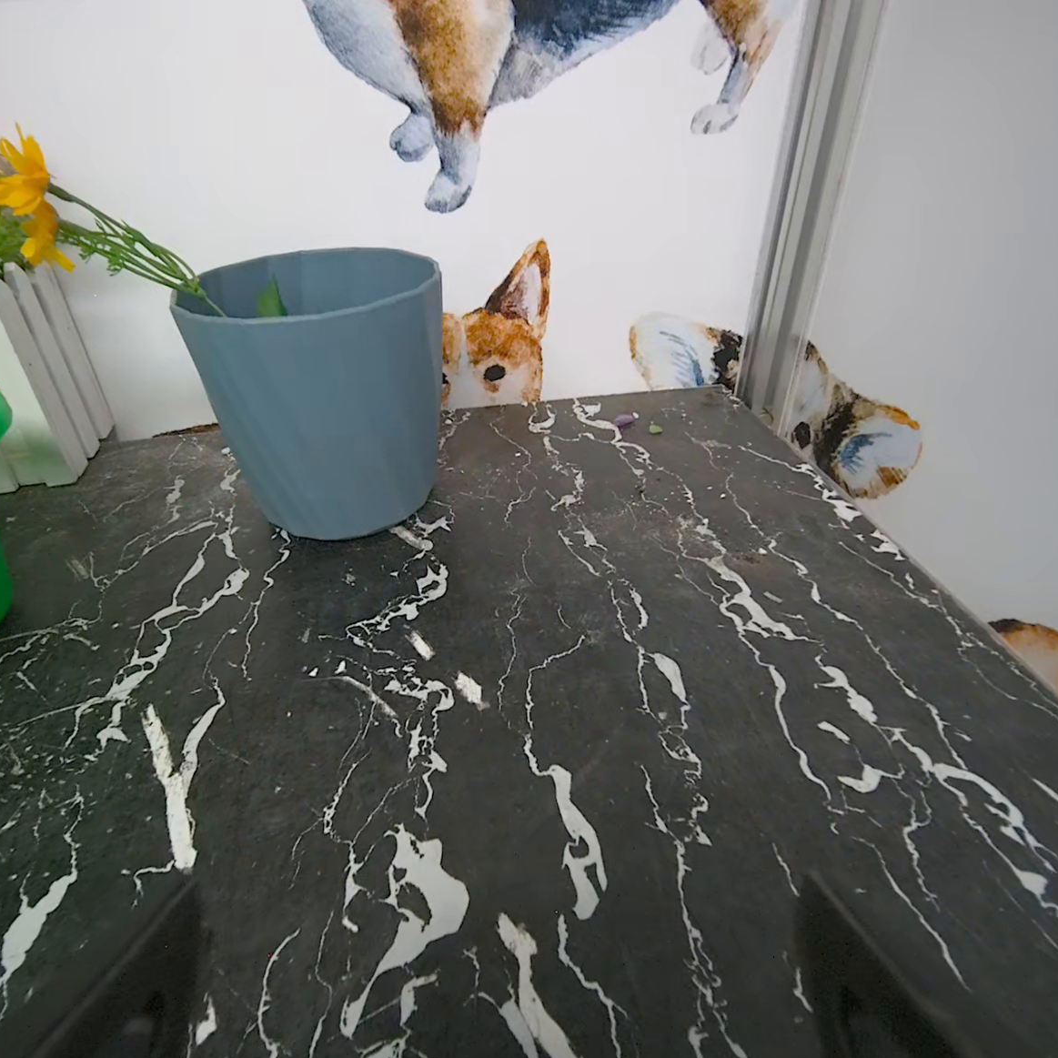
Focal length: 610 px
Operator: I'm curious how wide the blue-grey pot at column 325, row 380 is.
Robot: 113 mm
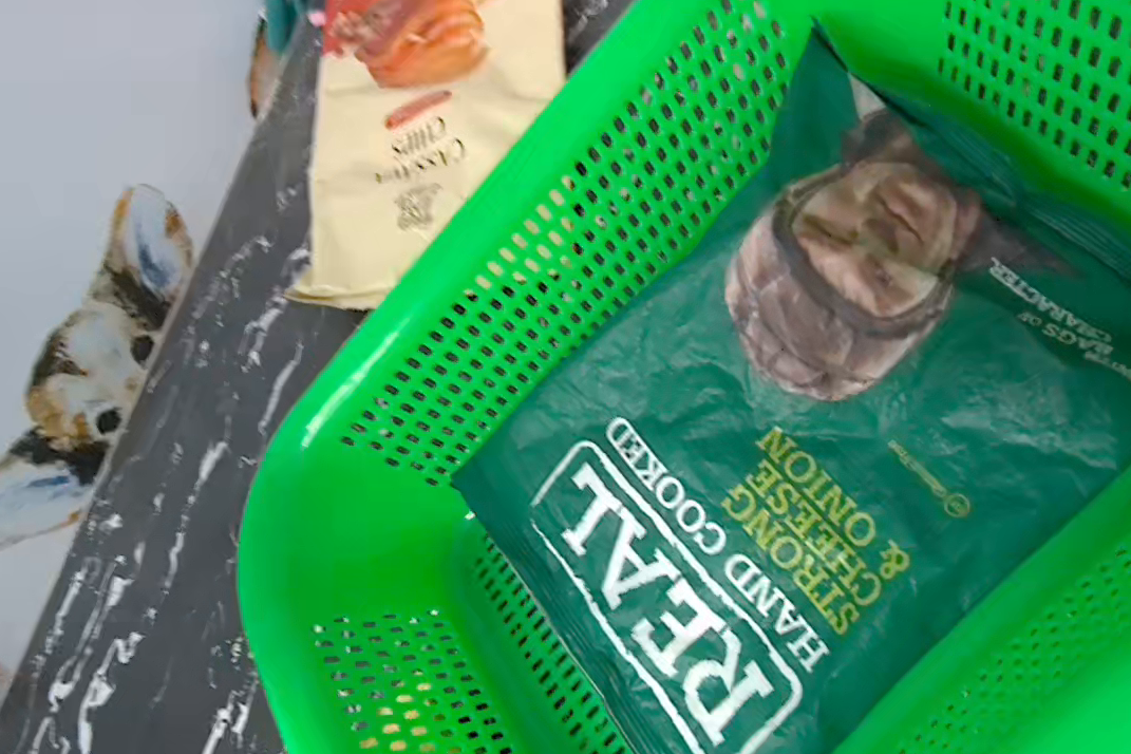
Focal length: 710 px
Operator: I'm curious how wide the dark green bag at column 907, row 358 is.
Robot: 176 mm
